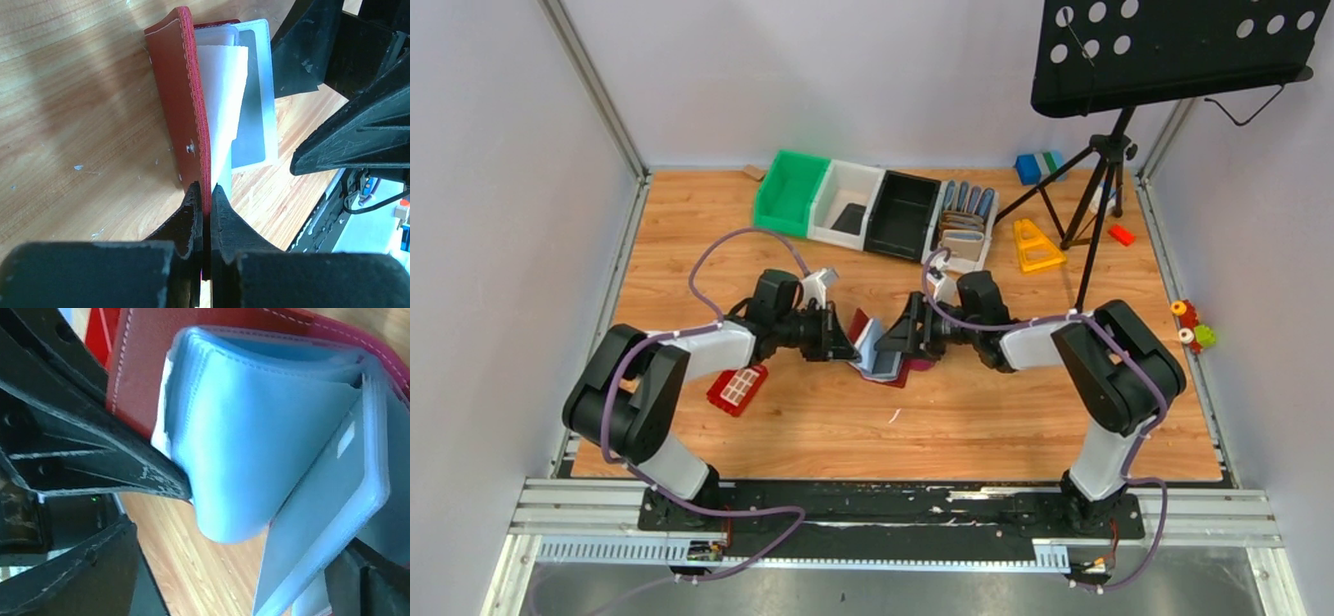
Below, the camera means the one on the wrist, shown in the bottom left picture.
Is the grey pockets near (257, 450) less than 6.9 centimetres away from where the picture was taken?
=> no
Estimate the camera's range to the spot at pixel (374, 534). Round it. Say it as you would aloud.
=> fourteen centimetres
Is the gap between the camera and the spot at pixel (16, 597) smaller than 18 centimetres?
=> yes
Compare the depth of the spot at pixel (58, 468) and the spot at pixel (130, 341); which is closer to the camera?
=> the spot at pixel (130, 341)
Report the point-to-point distance between the spot at pixel (16, 597) and the grey pockets near (257, 450). Round it. Say it as you would aloud.
=> eight centimetres
